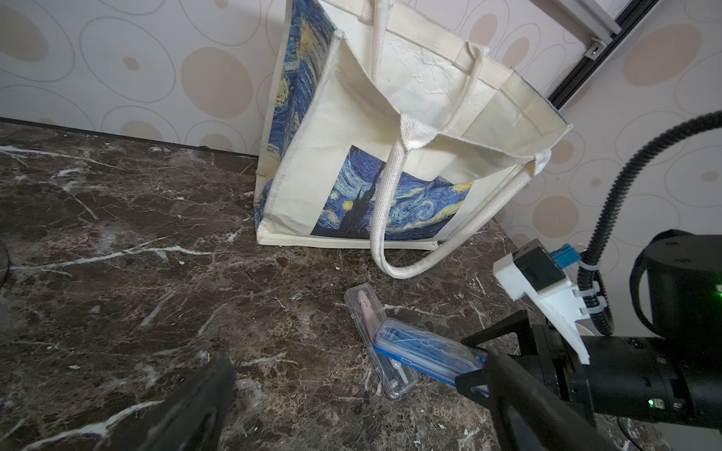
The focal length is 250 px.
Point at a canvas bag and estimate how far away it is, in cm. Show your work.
Position in the image: (362, 174)
Opposite edges: (268, 107), (535, 174)
Size in the image = √((535 − 268)² + (174 − 107)²) = 275 px
Real size ≈ 33.3 cm
Distance from the camera = focal length × real size ÷ size in the image = 250 × 33.3 ÷ 275 = 30.3 cm
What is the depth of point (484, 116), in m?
0.435
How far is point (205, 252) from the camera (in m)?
0.330
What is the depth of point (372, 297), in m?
0.369
